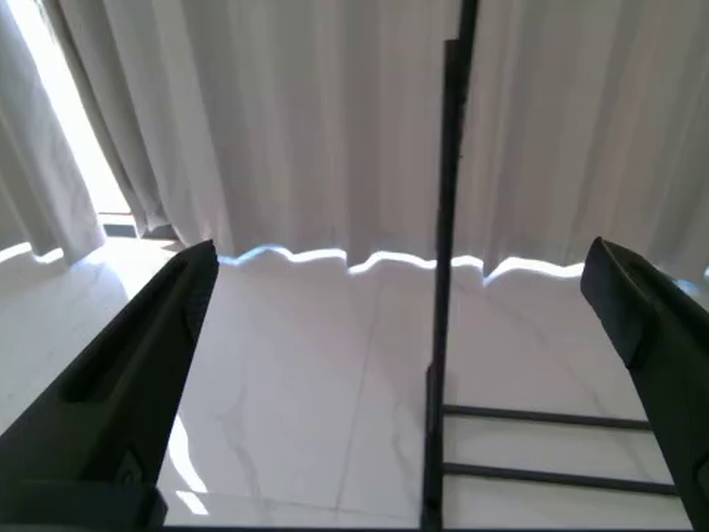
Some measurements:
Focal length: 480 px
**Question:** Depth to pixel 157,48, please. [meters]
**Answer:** 1.261 meters

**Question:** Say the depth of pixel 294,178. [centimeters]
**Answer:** 141.0 centimeters

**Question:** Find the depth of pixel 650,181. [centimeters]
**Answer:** 123.1 centimeters

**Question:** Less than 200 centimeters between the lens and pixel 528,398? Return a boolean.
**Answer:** true

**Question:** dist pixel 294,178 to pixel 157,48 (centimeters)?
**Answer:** 49.1 centimeters

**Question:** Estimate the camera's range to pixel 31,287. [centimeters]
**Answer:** 146.1 centimeters

